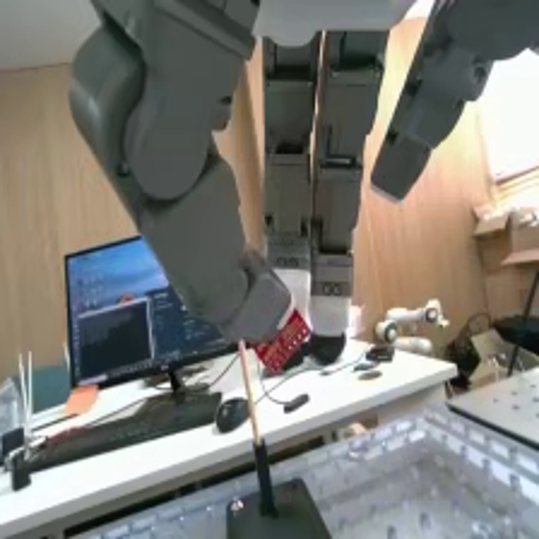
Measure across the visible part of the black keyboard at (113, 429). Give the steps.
Actual size ≈ 45.3 cm
Edges: (38, 450), (219, 400)
Apparent size = √((219 - 38)² + (450 - 400)²) = 188 px
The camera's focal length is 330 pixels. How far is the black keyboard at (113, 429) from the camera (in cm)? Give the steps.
Depth = focal length × actual size / apparent size = 330 × 45.3 / 188 = 79.5 cm
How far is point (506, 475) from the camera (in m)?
0.244
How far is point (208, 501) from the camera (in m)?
0.311
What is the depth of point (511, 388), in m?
0.373
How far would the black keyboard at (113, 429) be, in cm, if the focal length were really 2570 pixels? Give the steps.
Depth = focal length × actual size / apparent size = 2570 × 45.3 / 188 = 619.3 cm
